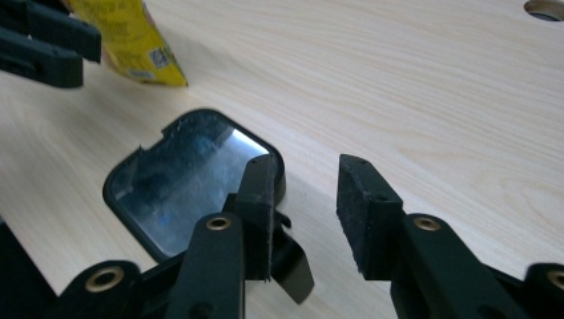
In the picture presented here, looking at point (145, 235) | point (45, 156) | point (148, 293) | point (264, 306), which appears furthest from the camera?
point (45, 156)

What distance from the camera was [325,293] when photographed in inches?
7.30

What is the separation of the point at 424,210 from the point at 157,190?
0.590ft

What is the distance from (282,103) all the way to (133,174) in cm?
17.1

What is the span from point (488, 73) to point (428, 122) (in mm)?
94

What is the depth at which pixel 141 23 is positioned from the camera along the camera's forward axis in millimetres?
249

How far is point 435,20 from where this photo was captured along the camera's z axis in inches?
13.28

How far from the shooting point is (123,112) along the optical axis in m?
0.30

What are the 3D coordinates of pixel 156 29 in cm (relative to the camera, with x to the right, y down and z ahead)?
(-11.5, -11.8, 26.3)

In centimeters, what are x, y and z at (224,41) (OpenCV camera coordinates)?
(-7.0, -14.3, 35.0)

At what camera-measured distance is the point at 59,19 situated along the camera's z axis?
0.617ft

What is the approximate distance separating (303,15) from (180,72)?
0.18 metres

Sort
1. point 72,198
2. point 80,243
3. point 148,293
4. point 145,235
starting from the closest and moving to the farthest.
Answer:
point 148,293 < point 145,235 < point 80,243 < point 72,198

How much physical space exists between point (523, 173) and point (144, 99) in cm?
34.9

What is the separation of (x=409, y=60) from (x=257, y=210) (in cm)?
29.3

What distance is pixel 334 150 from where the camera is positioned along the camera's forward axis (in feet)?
0.81

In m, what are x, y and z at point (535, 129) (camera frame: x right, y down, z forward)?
(0.212, -0.025, 0.240)

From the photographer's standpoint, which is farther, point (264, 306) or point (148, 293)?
point (264, 306)

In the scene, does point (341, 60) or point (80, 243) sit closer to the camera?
point (80, 243)

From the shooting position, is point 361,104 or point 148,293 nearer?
point 148,293

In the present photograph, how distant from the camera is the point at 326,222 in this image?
212 millimetres

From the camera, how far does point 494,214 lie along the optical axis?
20.3cm

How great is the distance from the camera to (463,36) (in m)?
0.32
